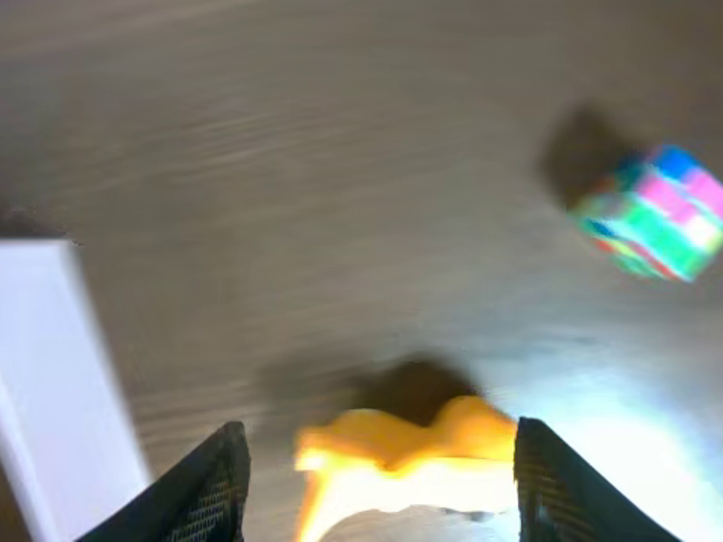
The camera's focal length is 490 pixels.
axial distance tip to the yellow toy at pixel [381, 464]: 13.6 cm
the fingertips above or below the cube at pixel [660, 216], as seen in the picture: Below
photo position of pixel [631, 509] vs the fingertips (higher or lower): Lower
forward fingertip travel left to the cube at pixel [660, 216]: 20.0 cm
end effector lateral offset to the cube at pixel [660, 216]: Right by 16.9 cm
